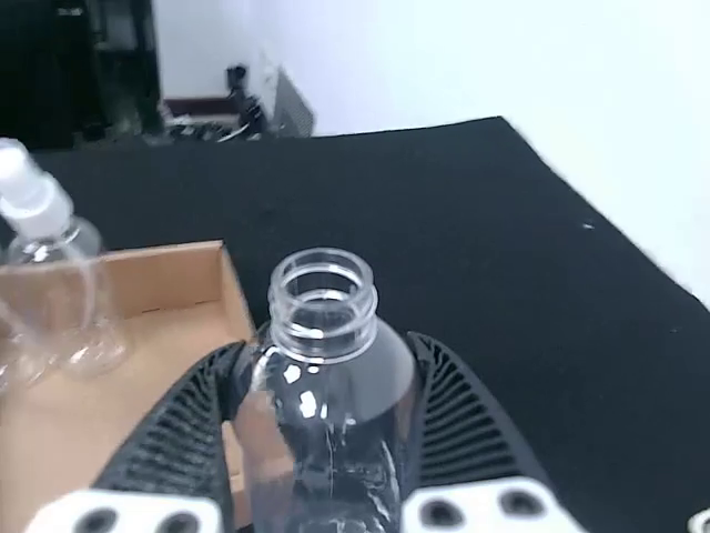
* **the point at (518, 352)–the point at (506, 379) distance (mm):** 26
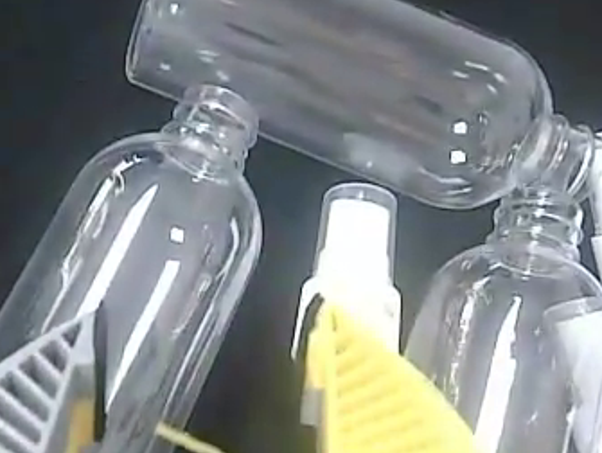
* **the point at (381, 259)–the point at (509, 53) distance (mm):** 53
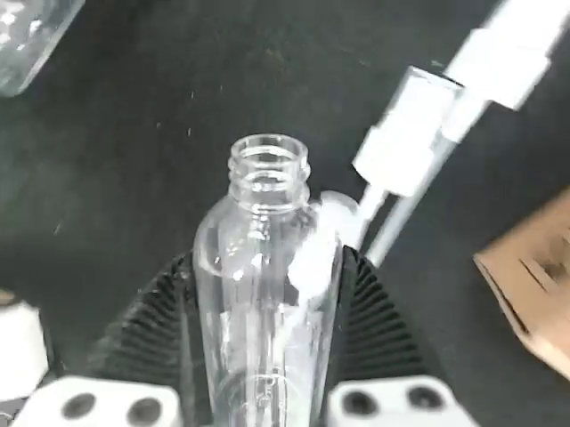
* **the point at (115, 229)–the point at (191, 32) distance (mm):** 99
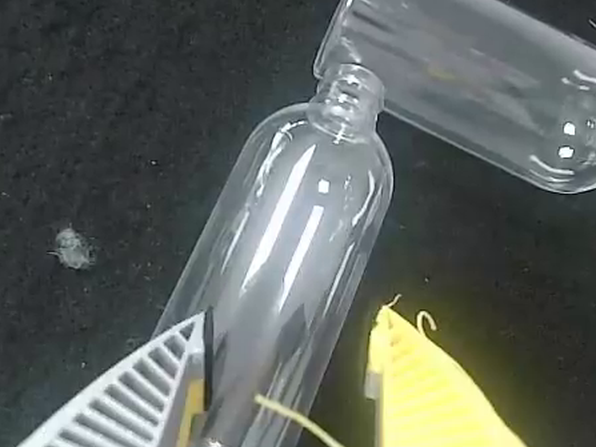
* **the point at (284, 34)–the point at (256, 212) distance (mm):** 80
